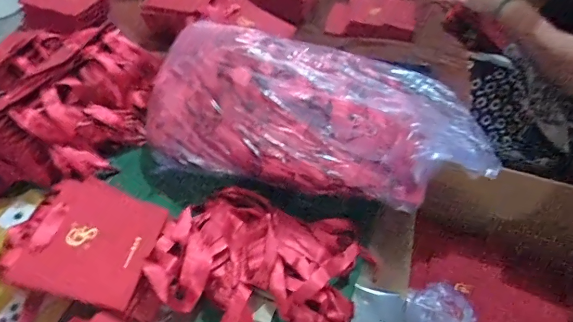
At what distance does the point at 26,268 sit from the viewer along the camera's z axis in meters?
0.474

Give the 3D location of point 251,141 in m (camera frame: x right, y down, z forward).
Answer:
(-0.046, -0.026, 0.531)

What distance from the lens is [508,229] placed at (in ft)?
2.652

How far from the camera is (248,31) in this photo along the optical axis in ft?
1.908

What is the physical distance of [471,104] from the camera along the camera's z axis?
2.868 ft

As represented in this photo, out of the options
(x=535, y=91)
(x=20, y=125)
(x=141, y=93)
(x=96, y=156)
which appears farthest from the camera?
(x=535, y=91)

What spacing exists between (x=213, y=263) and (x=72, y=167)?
10.86 inches

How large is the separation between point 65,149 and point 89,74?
135 mm

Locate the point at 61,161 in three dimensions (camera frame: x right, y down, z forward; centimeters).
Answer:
(-33.2, 0.1, 60.2)

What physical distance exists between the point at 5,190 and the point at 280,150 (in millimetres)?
431

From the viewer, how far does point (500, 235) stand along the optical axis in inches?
32.16

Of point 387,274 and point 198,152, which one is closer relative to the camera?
point 198,152

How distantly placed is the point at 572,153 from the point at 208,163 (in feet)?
2.469

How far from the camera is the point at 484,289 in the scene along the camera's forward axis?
86.0 cm

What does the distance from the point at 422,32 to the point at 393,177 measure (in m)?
0.668

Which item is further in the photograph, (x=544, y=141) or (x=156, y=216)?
(x=544, y=141)

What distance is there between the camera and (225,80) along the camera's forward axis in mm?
526

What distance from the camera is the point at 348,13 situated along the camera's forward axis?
105.2 cm

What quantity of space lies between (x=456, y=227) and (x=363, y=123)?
42.9 centimetres

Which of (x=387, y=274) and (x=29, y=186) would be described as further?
(x=387, y=274)

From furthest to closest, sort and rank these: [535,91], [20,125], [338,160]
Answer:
[535,91] > [20,125] > [338,160]

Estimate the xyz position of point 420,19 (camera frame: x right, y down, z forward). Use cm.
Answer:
(32.7, -34.6, 99.6)

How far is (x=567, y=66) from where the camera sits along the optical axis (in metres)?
0.763
